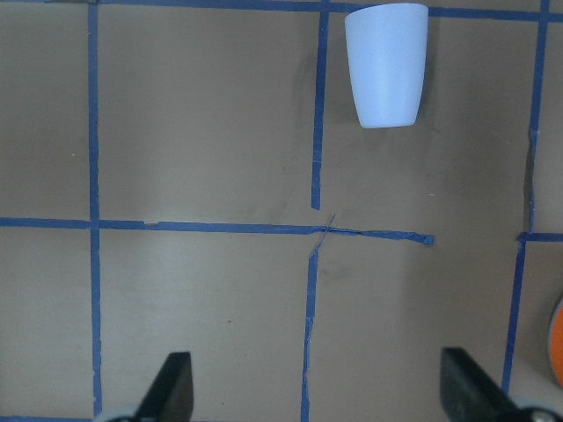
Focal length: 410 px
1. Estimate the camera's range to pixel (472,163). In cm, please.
45.3 cm.
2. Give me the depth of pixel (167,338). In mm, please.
470 mm.
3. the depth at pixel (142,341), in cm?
47.0 cm.
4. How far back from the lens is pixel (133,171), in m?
0.445 m.
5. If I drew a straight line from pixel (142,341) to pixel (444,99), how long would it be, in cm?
43.6 cm.
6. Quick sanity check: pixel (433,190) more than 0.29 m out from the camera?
Yes.
